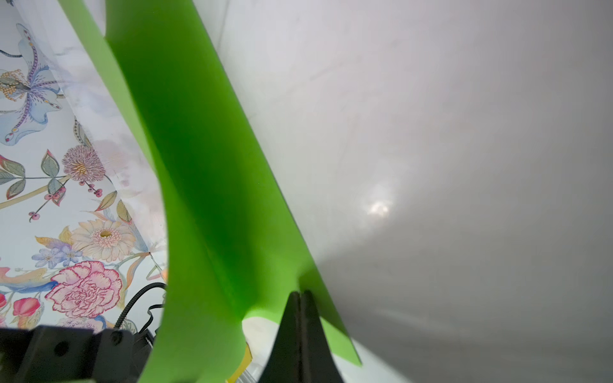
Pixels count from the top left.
At what distance from the camera does pixel 262,184 appear in m?
0.083 m.
Work out which of pixel 256,145 and pixel 49,239 is closer to the camera.
Pixel 256,145.
Estimate the camera's range to pixel 364,325. Answer in m.
0.076 m.
what depth is pixel 451,105 at
Answer in m.
0.036 m.
Work out how far pixel 347,274 is from the camera's viewpoint. Answer in m.
0.072 m.
Find the distance between pixel 347,274 and pixel 527,266. Answer in m.
0.044 m.
Checking: how far is pixel 527,266 from my camera right now in m?
0.038 m.
